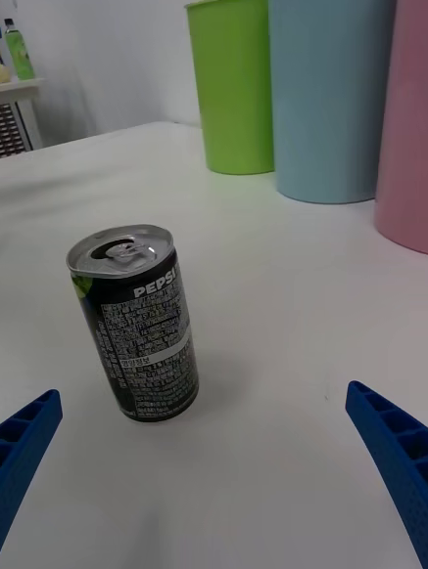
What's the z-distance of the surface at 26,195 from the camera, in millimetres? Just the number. 620
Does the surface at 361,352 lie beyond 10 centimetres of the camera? yes
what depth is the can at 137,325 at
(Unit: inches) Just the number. 7.3
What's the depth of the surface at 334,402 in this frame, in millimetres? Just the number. 224
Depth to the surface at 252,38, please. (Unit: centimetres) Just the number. 48.3
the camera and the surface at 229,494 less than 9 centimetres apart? no
